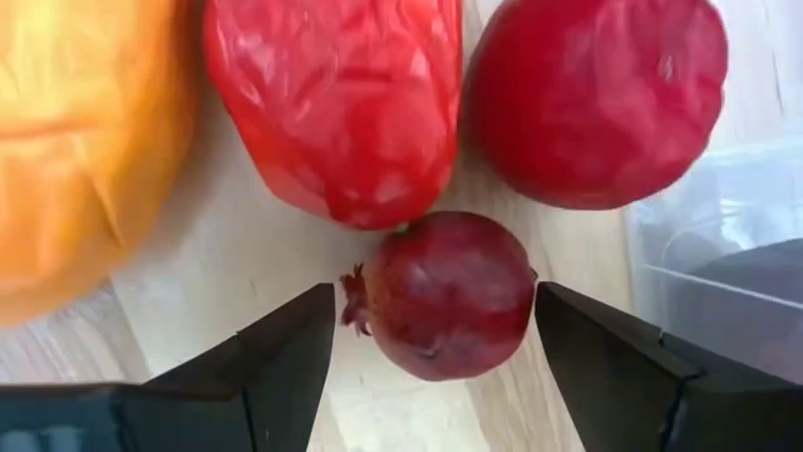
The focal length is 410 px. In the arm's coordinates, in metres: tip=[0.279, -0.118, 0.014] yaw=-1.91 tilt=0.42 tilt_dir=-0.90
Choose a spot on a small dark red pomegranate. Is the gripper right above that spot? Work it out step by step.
Small dark red pomegranate: at (438, 295)
Spot straight below the gripper: (442, 301)
Gap right in the image ~ -0.003 m
Gap up in the image ~ 0.002 m
Image right, in the arm's axes = (cos(yaw), sin(yaw)) = (cos(-1.91), sin(-1.91)) = (-0.333, -0.943)
Image up, in the arm's axes = (-sin(yaw), cos(yaw)) = (0.943, -0.333)
Move = gap right * image right + gap up * image up = -0.003 * (-0.333, -0.943) + 0.002 * (0.943, -0.333) = (0.003, 0.002) m
Target = tip + move = (0.279, -0.118) + (0.003, 0.002) = (0.282, -0.116) m
Distance to move = sqrt(0.003**2 + 0.002**2) = 0.004 m
Lined up (within 0.02 m)? 0.004 < 0.02, so yes
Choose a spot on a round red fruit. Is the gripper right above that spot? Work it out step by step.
Round red fruit: at (596, 102)
Spot straight below the gripper: (442, 301)
Gap right in the image ~ 0.030 m
Gap up in the image ~ 0.049 m
Image right, in the arm's axes = (cos(yaw), sin(yaw)) = (cos(-1.91), sin(-1.91)) = (-0.333, -0.943)
Image up, in the arm's axes = (-sin(yaw), cos(yaw)) = (0.943, -0.333)
Move = gap right * image right + gap up * image up = 0.030 * (-0.333, -0.943) + 0.049 * (0.943, -0.333) = (0.036, -0.045) m
Target = tip + move = (0.279, -0.118) + (0.036, -0.045) = (0.315, -0.163) m
Distance to move = sqrt(0.036**2 + (-0.045)**2) = 0.058 m
Lined up (within 0.02 m)? 0.058 >= 0.02, so no
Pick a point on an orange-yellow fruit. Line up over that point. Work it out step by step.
Orange-yellow fruit: at (75, 150)
Spot straight below the gripper: (442, 301)
Gap right in the image ~ -0.078 m
Gap up in the image ~ 0.034 m
Image right, in the arm's axes = (cos(yaw), sin(yaw)) = (cos(-1.91), sin(-1.91)) = (-0.333, -0.943)
Image up, in the arm's axes = (-sin(yaw), cos(yaw)) = (0.943, -0.333)
Move = gap right * image right + gap up * image up = -0.078 * (-0.333, -0.943) + 0.034 * (0.943, -0.333) = (0.058, 0.062) m
Target = tip + move = (0.279, -0.118) + (0.058, 0.062) = (0.337, -0.056) m
Distance to move = sqrt(0.058**2 + 0.062**2) = 0.085 m
Already lined up (within 0.02 m)? 0.085 >= 0.02, so no
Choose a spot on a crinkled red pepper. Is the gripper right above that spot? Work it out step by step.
Crinkled red pepper: at (339, 107)
Spot straight below the gripper: (442, 301)
Gap right in the image ~ -0.029 m
Gap up in the image ~ 0.045 m
Image right, in the arm's axes = (cos(yaw), sin(yaw)) = (cos(-1.91), sin(-1.91)) = (-0.333, -0.943)
Image up, in the arm's axes = (-sin(yaw), cos(yaw)) = (0.943, -0.333)
Move = gap right * image right + gap up * image up = -0.029 * (-0.333, -0.943) + 0.045 * (0.943, -0.333) = (0.052, 0.012) m
Target = tip + move = (0.279, -0.118) + (0.052, 0.012) = (0.331, -0.106) m
Distance to move = sqrt(0.052**2 + 0.012**2) = 0.053 m
Lined up (within 0.02 m)? 0.053 >= 0.02, so no
